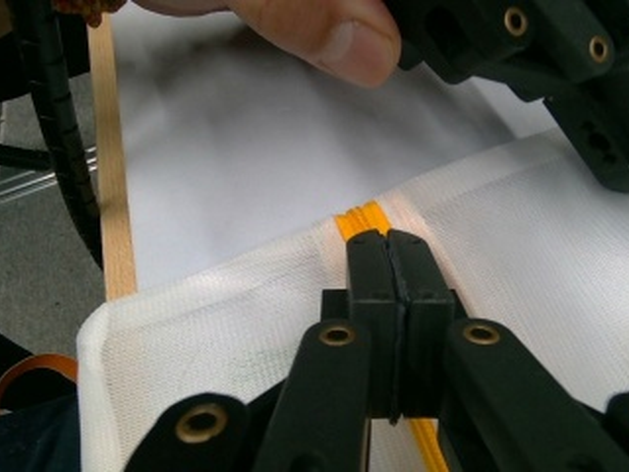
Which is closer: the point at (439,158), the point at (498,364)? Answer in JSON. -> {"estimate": "point at (498,364)"}
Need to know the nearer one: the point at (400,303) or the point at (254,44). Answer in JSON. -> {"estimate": "point at (400,303)"}
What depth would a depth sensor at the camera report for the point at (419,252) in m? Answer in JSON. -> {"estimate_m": 0.083}
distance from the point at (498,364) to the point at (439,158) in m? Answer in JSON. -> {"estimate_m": 0.093}
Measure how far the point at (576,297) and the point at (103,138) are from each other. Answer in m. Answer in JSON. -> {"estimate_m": 0.177}
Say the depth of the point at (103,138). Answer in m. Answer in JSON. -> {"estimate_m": 0.178}
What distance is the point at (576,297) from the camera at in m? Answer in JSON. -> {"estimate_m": 0.104}
